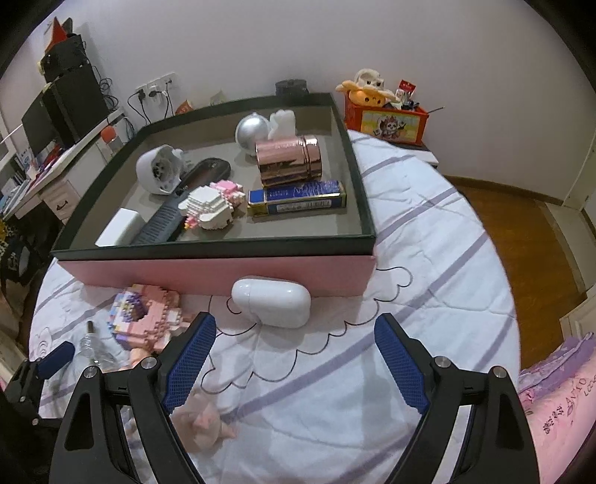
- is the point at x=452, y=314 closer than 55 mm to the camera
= no
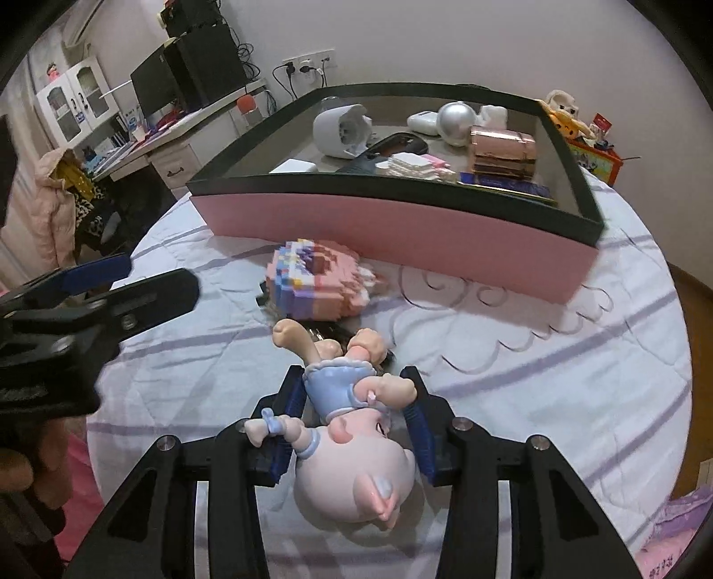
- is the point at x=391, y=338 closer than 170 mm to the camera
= yes
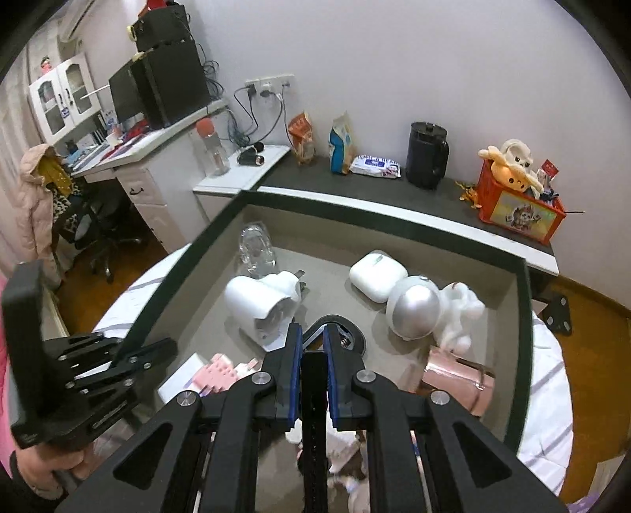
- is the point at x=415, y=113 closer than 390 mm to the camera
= no
